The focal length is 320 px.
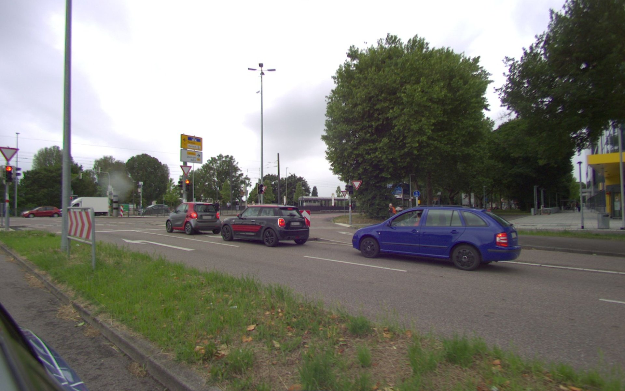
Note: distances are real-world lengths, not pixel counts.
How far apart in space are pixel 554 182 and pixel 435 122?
51613mm

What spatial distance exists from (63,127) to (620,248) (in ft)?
55.6

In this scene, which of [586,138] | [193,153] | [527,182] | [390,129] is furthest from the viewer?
[527,182]

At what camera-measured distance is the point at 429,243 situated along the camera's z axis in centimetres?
778

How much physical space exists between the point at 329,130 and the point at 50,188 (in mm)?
74721

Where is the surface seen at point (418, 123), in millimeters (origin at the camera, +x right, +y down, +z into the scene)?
(8780, -5434, 25757)

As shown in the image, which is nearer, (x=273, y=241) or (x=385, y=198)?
(x=273, y=241)

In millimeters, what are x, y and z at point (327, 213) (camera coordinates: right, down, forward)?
(3439, 3271, 56468)

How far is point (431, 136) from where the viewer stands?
27.6m

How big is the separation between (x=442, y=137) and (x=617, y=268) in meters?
24.1

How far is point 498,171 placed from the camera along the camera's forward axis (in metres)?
61.6

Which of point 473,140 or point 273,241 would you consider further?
point 473,140

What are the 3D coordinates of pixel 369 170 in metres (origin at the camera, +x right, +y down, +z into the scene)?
(5.50, -2.04, 28.81)

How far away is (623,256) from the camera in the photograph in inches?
384

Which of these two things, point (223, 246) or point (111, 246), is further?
point (223, 246)

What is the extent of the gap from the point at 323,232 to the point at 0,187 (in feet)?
272

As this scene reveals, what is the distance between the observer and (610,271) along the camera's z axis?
23.5ft

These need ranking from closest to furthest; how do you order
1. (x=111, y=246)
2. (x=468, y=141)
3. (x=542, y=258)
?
(x=111, y=246), (x=542, y=258), (x=468, y=141)

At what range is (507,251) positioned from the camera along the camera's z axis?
22.2 feet

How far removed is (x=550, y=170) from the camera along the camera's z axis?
193 ft

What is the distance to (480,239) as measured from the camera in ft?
23.2

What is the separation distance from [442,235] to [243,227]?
23.0 ft

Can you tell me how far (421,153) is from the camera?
27.1 metres
